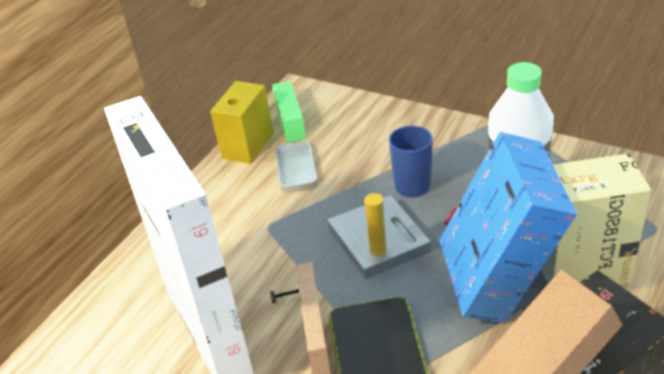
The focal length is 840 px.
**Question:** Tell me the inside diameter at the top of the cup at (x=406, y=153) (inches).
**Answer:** approximately 1.6in

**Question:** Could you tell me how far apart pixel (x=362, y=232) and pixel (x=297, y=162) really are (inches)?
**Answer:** approximately 6.2in

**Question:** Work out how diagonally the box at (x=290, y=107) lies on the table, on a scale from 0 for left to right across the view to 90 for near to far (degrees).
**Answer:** approximately 78°

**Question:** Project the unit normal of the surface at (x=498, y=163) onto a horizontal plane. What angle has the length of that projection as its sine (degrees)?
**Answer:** approximately 65°

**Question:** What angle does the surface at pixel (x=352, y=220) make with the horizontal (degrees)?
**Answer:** approximately 0°

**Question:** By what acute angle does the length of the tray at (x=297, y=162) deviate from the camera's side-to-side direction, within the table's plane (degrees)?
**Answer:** approximately 82°

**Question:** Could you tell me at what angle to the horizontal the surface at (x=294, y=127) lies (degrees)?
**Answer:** approximately 90°

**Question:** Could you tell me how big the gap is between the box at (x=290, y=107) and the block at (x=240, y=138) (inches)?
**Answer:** approximately 0.5in

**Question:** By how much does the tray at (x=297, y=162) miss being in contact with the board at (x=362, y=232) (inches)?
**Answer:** approximately 2.7in

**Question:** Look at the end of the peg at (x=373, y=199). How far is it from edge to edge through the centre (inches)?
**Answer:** approximately 0.7in

